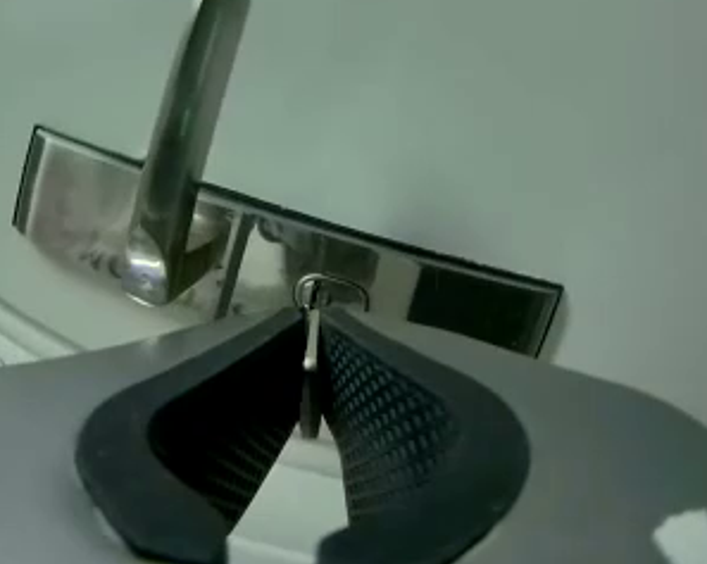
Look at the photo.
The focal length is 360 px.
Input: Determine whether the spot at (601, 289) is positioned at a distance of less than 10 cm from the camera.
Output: No.
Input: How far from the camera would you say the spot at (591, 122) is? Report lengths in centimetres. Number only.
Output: 17.4
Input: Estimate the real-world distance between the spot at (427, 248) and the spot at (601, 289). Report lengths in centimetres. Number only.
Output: 11.4
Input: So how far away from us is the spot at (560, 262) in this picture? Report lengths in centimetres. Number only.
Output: 19.8
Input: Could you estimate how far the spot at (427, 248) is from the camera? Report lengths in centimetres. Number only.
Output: 19.0
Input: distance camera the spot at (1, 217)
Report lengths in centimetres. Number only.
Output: 17.5
